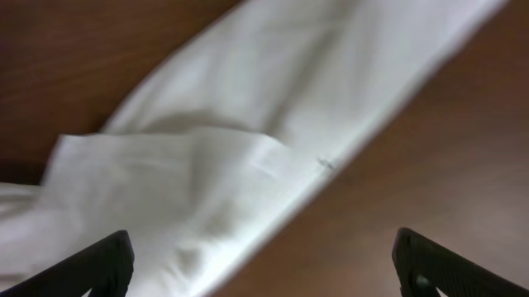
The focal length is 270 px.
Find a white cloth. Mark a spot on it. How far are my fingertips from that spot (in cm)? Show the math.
Where the fingertips would meet: pixel (262, 244), depth: about 9.5 cm
White cloth: pixel (259, 107), depth: about 19.4 cm
Ahead = object depth - fingertip depth = 19.4 - 9.5 = 9.9 cm
Right of the fingertips: about -0.3 cm
Down from the fingertips: about -6.4 cm
Distance = sqrt(ahead^2 + right^2 + down^2) = sqrt(9.9^2 + (-0.3)^2 + (-6.4)^2) = 11.8 cm
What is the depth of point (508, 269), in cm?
19.1
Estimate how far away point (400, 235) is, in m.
0.093
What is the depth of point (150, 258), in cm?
17.5
